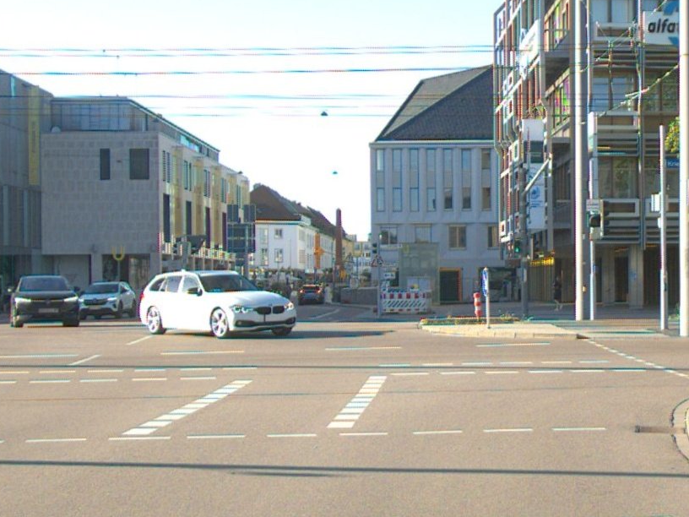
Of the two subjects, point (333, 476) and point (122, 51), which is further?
point (122, 51)

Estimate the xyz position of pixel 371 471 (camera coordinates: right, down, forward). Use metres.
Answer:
(0.21, 1.56, 10.55)

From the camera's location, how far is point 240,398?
17.2m

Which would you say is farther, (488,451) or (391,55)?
(391,55)

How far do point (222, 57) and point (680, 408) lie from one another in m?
21.5

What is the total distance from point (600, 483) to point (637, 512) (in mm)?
1090

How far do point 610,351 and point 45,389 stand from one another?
10.5 metres

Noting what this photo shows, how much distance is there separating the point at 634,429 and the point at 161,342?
17437mm

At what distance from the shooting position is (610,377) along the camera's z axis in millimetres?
19490

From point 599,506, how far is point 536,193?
2288 inches

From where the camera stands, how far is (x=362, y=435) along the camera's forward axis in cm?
1288

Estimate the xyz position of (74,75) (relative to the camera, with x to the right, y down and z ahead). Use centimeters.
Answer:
(-704, -461, 3733)

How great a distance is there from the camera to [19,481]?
10.3 metres

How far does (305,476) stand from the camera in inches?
405

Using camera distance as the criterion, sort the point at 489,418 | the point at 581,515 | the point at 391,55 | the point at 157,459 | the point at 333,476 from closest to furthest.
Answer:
the point at 581,515, the point at 333,476, the point at 157,459, the point at 489,418, the point at 391,55

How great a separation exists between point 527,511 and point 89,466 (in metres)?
3.87

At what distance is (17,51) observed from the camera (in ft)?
112

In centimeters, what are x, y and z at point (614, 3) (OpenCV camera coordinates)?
(1322, -1197, 6619)

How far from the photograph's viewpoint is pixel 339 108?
37.2 metres

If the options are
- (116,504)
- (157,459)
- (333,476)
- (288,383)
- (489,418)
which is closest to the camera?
(116,504)

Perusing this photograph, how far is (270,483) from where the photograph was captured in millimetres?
10065

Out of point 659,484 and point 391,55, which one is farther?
point 391,55

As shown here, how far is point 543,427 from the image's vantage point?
521 inches
